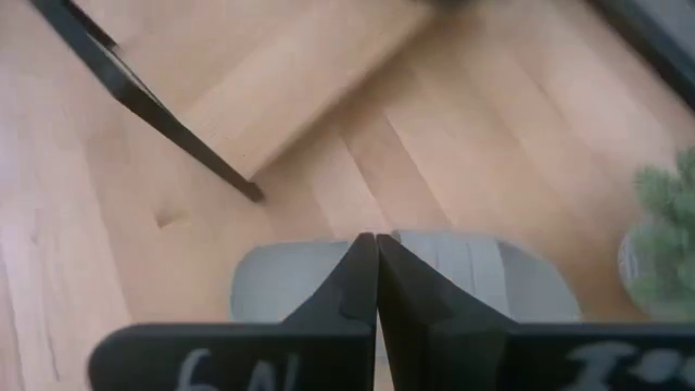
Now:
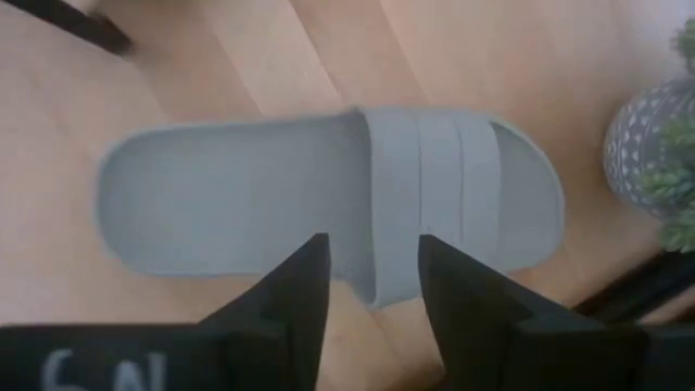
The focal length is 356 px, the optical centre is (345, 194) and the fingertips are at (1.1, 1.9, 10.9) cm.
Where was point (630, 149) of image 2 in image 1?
[631, 265]
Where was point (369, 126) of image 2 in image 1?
[401, 240]
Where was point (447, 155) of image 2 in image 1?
[460, 259]
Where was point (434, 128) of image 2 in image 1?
[448, 241]
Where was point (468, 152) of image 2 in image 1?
[476, 258]
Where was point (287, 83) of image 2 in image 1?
[353, 216]
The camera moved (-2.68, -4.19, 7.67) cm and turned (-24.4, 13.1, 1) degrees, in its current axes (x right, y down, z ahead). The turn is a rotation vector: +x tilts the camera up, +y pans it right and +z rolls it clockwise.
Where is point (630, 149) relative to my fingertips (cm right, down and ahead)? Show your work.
Same point in image 1: (631, 265)
Lens distortion: small
Corrected for the turn = (631, 265) rotated by (24.4, -13.1, -1) degrees = (518, 107)
Disparity in x = 518 - 630 = -112 px
Pixels from centre = 518 - 345 = 173 px
Depth = (focal length × move right - pixels from centre × move ahead) / disparity = (356 × (-2.68) - 173 × 7.67) / (-112) = (-954.08 - 1326.91) / (-112) = -2280.99 / (-112) = 20.4 cm
Right of the camera ≈ 16.5 cm
Down from the camera ≈ -2.6 cm
From the fingertips = (right, down, depth) - fingertips = (16.5, -2.6, 20.4) - (1.1, 1.9, 10.9) = (15.4, -4.5, 9.5) cm
Between the fingers? no
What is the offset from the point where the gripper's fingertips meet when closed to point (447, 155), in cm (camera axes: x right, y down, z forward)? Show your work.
Same point in image 1: (460, 259)
Lens distortion: small
Corrected for the turn = (460, 259) rotated by (24.4, -13.1, -1) degrees = (375, 103)
Disparity in x = 375 - 447 = -72 px
Pixels from centre = 375 - 345 = 30 px
Depth = (focal length × move right - pixels from centre × move ahead) / disparity = (356 × (-2.68) - 30 × 7.67) / (-72) = (-954.08 - 230.1) / (-72) = -1184.18 / (-72) = 16.4 cm
Right of the camera = (x - centre x) × depth / focal length = (447 - 345) × 16.4 / 356 = 4.7 cm
Down from the camera = (y - centre y) × depth / focal length = (155 - 194) × 16.4 / 356 = -1.8 cm
From the fingertips = (right, down, depth) - fingertips = (4.7, -1.8, 16.4) - (1.1, 1.9, 10.9) = (3.6, -3.7, 5.5) cm
Between the fingers? no
